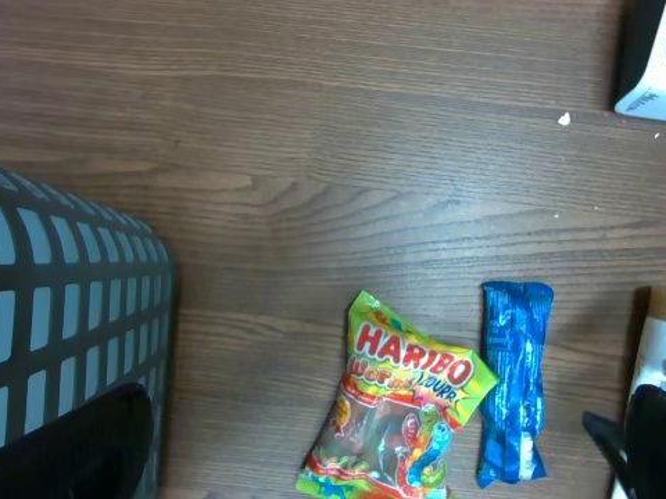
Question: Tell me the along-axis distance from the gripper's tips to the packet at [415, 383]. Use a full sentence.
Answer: Measured along the approach axis, the fingertips are short of the packet at [415, 383] by 217 millimeters.

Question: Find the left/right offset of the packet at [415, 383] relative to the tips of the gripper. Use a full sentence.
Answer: The lateral move that lines the hand up with the packet at [415, 383] is 28 millimeters to the right.

